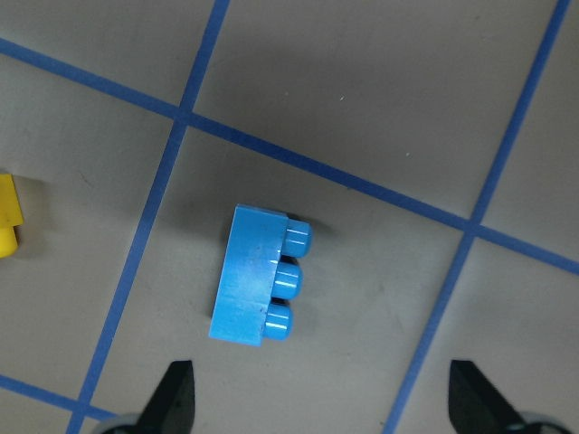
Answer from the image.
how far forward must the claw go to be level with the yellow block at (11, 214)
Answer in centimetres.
13.7 centimetres

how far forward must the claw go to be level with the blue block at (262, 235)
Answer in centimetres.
13.2 centimetres

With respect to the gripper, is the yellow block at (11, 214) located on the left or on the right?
left

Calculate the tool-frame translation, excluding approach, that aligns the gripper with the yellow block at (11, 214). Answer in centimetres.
left by 21.0 centimetres and up by 4.5 centimetres

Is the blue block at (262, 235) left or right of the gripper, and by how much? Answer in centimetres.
left by 3.3 centimetres

